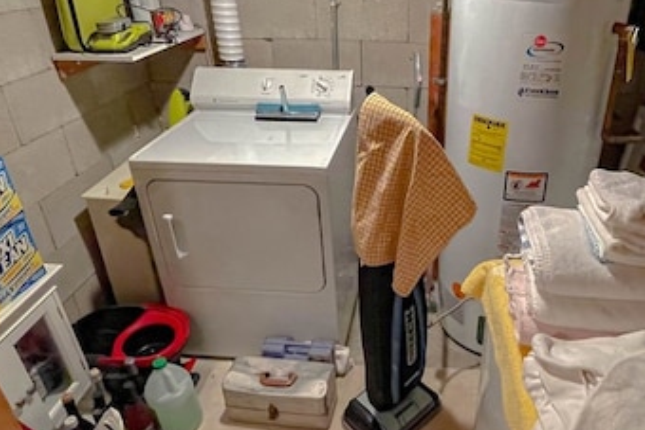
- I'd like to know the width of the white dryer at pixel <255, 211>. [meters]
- about 0.760 meters
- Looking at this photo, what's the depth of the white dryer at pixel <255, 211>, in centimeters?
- about 197.1 centimeters
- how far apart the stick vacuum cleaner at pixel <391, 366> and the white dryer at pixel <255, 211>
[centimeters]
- about 70.2 centimeters
